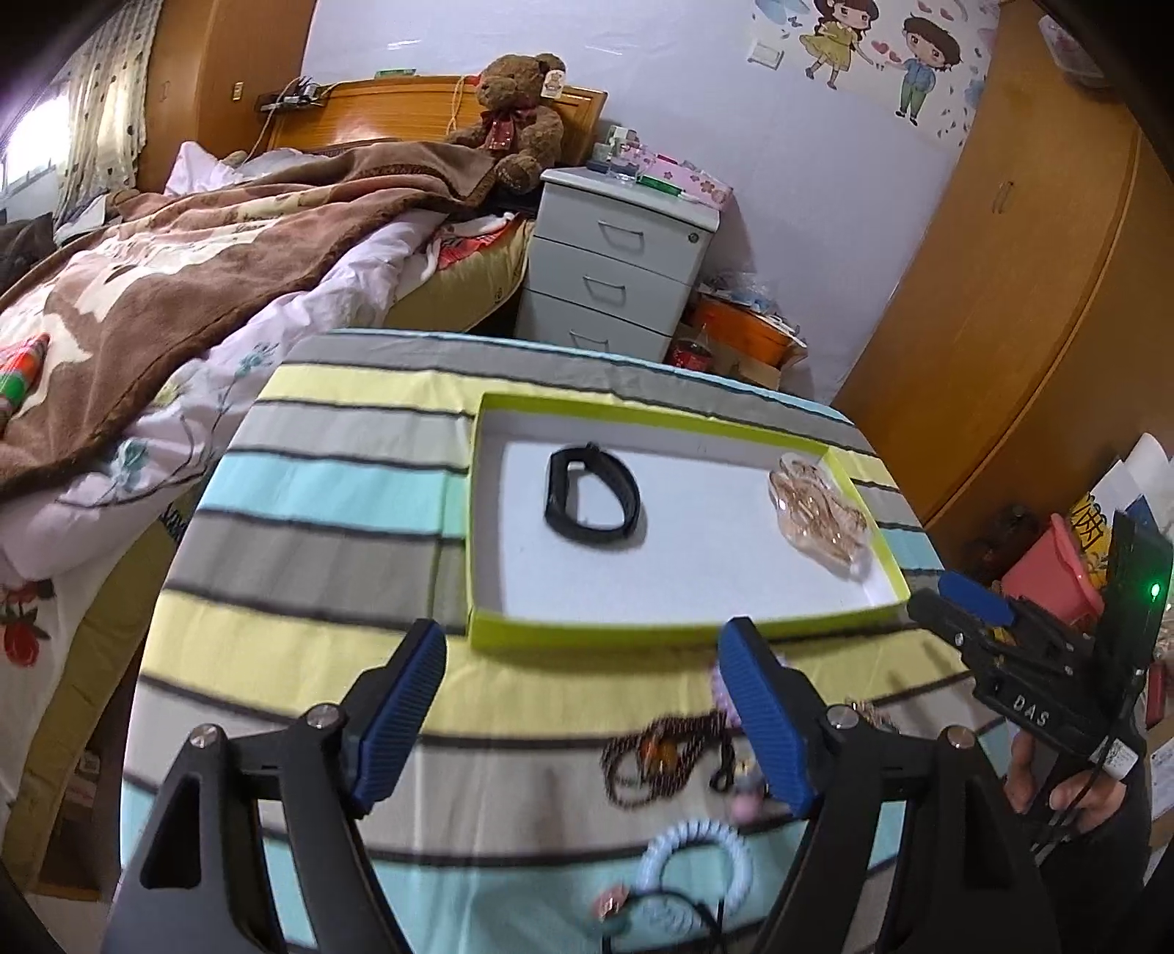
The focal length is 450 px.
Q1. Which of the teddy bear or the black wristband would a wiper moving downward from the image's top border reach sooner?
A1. the teddy bear

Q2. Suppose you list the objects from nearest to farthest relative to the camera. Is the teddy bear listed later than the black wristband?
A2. yes

